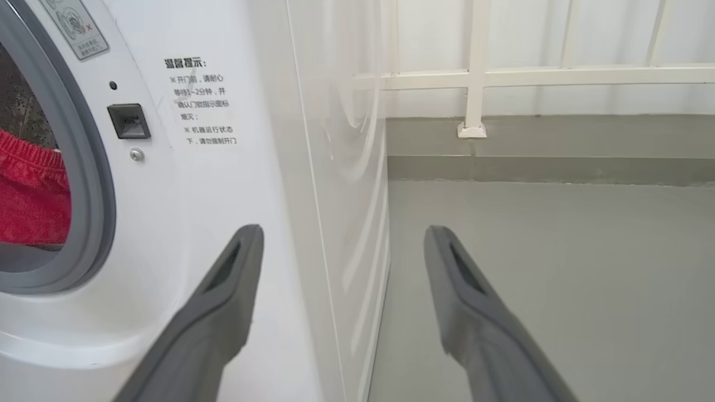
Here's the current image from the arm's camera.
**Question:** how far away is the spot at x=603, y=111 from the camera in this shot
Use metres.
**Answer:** 1.125 m

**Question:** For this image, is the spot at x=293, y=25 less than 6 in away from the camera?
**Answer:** no

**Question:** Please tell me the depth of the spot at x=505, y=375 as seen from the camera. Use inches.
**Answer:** 2.6 in

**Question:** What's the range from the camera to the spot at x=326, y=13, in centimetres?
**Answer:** 27.7 cm

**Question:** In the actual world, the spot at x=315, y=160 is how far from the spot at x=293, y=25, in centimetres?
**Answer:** 8.9 cm

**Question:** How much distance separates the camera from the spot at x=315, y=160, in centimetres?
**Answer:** 27.1 cm

